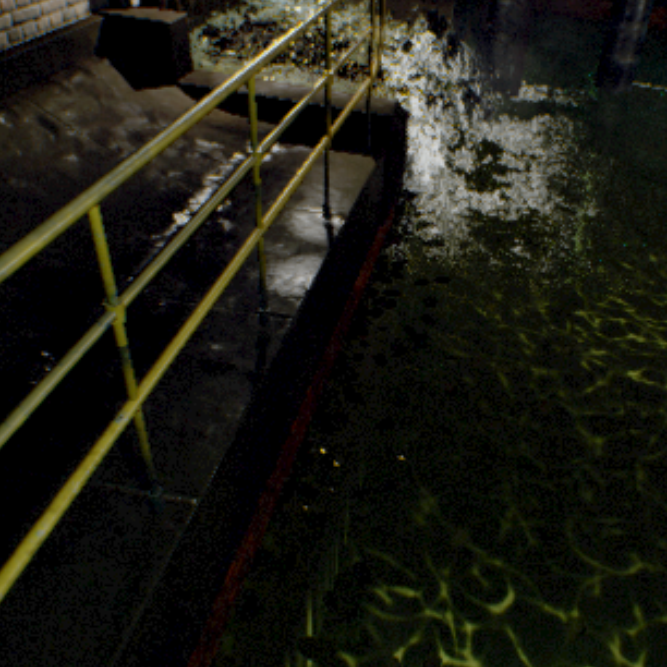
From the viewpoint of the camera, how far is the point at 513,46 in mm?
10606

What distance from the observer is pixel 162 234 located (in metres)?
4.32

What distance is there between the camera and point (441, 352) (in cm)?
1112

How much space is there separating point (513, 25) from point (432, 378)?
5.52 metres

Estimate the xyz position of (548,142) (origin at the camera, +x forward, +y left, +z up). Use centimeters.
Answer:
(1746, -565, 495)

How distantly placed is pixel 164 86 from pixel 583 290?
10.3 meters

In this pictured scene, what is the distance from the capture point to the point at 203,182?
489 cm

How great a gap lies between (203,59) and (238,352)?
550 centimetres

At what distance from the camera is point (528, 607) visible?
25.9 ft

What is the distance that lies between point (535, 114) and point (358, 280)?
13.3 m

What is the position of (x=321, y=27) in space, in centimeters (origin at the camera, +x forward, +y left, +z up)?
(898, 6, 383)

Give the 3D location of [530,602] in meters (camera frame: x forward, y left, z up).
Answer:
(7.95, -2.38, -3.21)

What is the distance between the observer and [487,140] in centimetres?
1137

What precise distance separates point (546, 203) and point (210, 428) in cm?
1495

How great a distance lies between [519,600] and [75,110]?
22.1 ft

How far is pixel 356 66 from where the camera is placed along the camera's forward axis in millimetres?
8625

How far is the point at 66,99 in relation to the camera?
5.17 meters

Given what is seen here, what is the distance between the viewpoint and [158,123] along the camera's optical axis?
5479 mm
